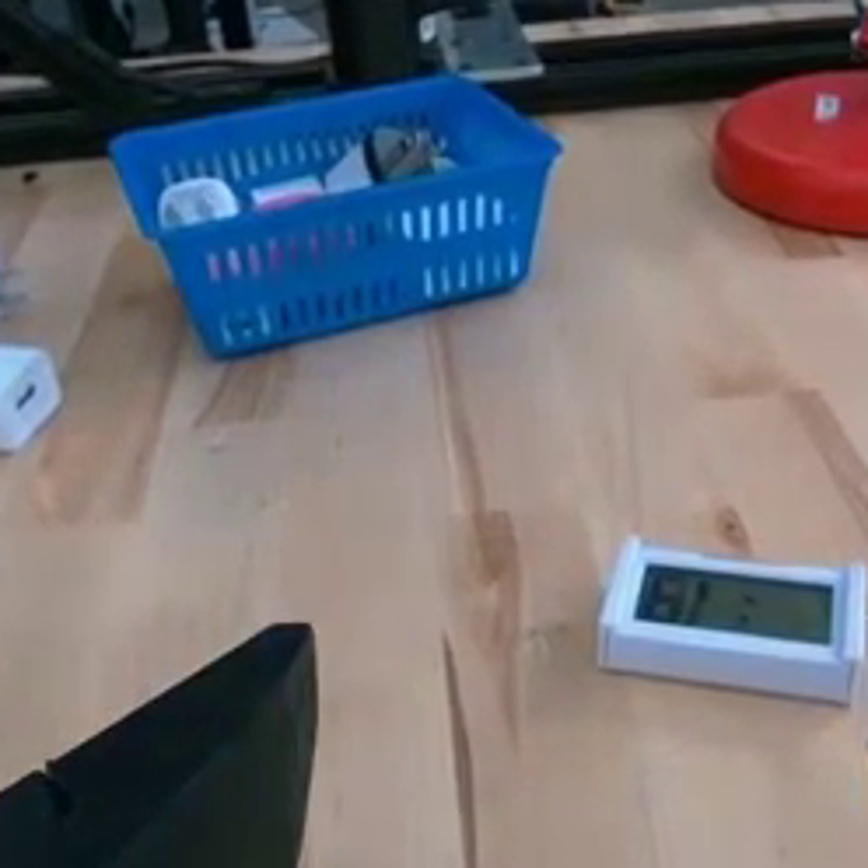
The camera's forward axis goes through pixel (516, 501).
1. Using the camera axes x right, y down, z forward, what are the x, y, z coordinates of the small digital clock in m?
(0.052, 0.032, 0.276)
